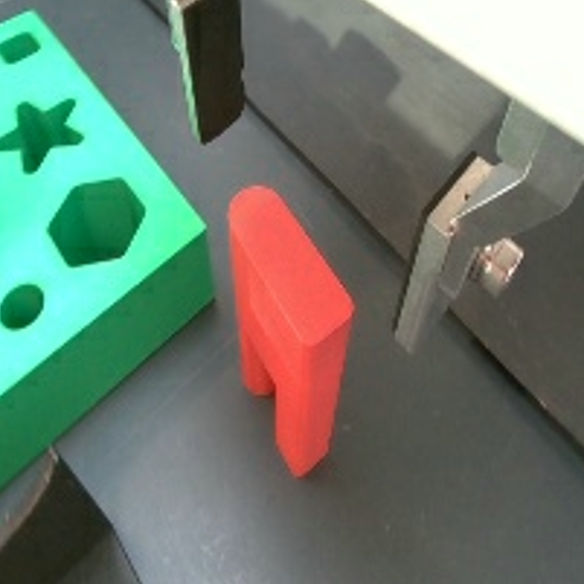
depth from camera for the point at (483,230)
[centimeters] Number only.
9.9
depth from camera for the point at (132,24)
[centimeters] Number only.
42.9
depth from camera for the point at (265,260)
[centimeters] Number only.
17.6
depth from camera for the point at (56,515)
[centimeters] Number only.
17.8
